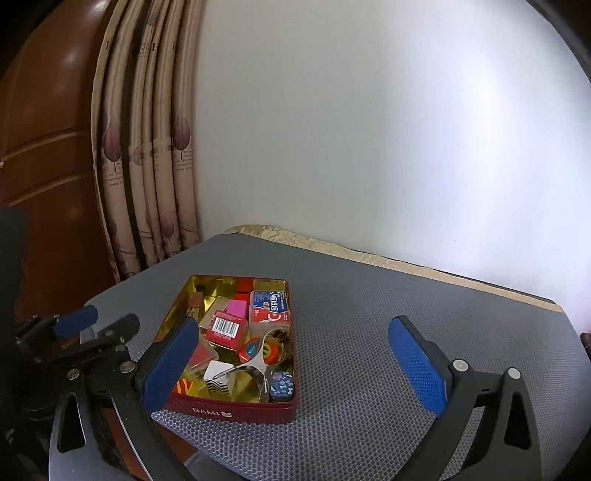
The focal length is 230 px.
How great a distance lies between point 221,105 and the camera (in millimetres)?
673

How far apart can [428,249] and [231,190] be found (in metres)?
0.686

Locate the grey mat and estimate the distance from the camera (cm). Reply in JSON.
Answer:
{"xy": [363, 336], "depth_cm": 34.8}

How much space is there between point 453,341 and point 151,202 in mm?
997

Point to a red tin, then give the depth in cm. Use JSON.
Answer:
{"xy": [236, 410], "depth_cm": 18.8}

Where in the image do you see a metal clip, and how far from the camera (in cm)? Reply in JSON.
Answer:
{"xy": [255, 366], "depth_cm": 24.1}

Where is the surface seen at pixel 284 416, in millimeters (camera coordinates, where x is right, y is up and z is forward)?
(-10, -175, 200)

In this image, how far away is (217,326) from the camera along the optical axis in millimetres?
274

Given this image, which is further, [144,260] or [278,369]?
[144,260]

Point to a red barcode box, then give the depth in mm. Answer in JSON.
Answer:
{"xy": [226, 329], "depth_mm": 274}

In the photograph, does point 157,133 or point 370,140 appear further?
point 157,133

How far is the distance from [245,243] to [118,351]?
0.572 meters

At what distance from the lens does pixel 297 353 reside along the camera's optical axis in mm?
314

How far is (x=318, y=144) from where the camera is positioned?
23.37 inches

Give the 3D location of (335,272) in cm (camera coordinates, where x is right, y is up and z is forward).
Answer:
(9.8, -4.4, 53.4)

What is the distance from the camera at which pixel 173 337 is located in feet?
0.282

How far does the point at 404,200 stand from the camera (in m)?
0.546

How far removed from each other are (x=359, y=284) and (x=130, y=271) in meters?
0.791

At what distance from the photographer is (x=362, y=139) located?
53.4 centimetres

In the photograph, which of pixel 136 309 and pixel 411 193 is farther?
pixel 411 193

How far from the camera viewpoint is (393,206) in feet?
1.857
